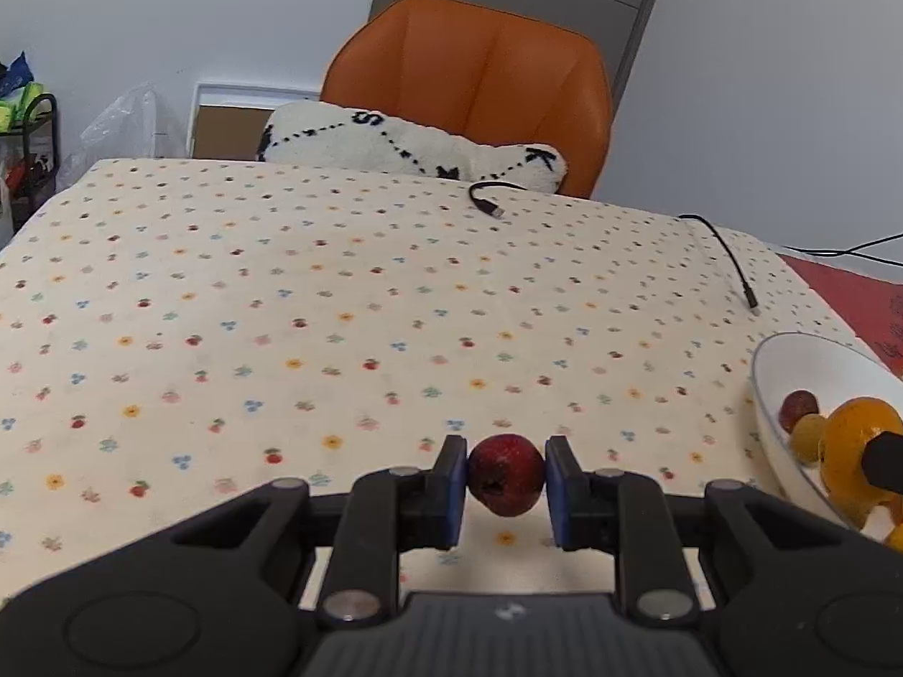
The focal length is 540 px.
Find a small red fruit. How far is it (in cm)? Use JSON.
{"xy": [505, 466], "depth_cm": 14.2}
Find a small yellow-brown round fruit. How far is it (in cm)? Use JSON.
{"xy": [808, 431], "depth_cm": 26.0}
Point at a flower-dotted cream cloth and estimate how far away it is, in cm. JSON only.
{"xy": [190, 333], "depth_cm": 22.9}
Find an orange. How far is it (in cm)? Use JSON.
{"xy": [860, 418], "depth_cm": 15.7}
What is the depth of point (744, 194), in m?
1.229
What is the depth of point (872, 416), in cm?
15.5
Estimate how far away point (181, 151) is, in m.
1.279
